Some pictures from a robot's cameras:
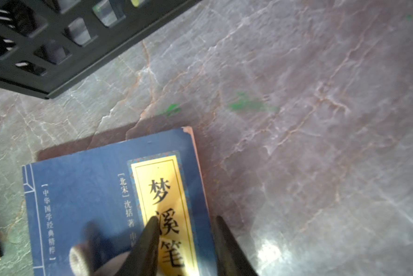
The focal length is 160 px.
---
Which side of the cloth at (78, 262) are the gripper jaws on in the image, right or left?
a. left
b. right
b.
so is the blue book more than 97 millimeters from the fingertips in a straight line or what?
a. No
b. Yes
a.
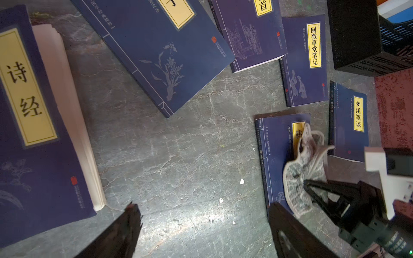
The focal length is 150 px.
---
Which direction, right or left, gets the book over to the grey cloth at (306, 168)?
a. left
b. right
b.
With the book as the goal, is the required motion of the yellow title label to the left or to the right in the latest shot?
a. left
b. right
a.
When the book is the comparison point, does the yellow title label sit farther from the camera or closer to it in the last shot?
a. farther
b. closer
a.
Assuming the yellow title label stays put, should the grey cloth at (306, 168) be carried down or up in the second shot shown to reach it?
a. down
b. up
b.
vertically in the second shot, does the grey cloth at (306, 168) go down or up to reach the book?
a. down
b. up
b.
